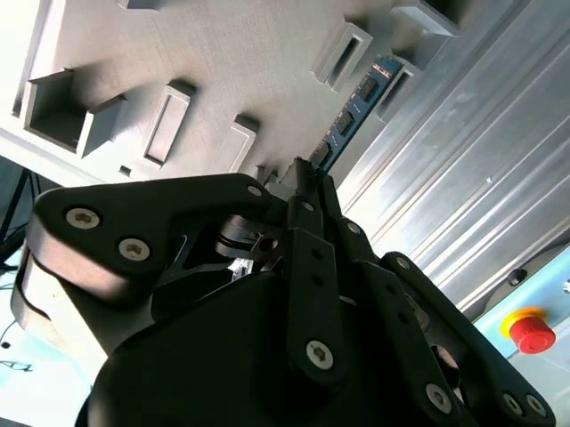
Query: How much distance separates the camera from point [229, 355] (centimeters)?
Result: 6.6 cm
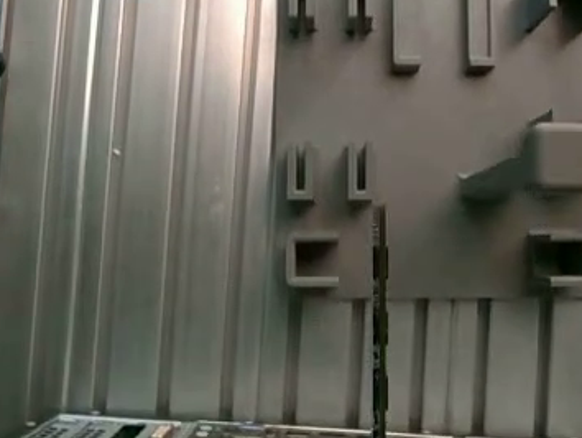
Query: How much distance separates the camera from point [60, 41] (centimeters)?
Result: 42.5 cm
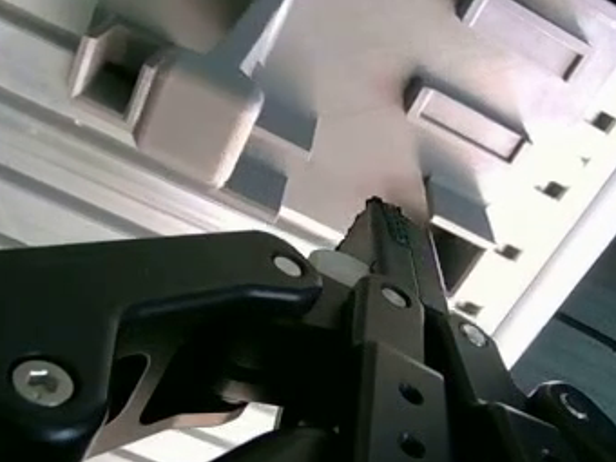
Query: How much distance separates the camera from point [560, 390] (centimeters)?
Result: 11.9 cm
